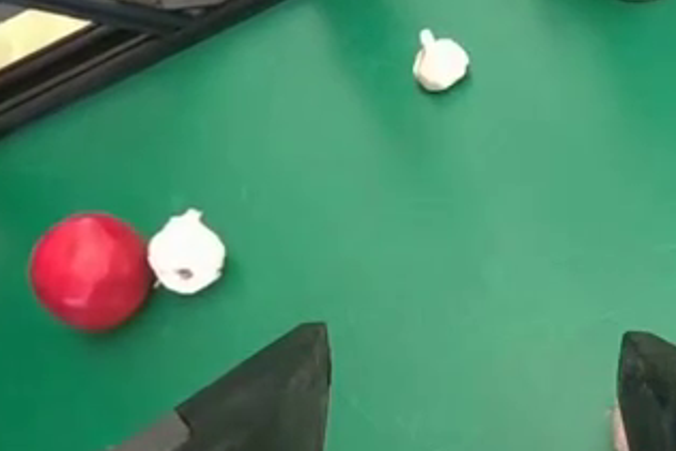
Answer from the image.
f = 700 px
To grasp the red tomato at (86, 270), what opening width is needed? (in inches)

I'd estimate 3 in.

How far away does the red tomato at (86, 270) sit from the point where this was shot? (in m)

0.39 m, roughly.

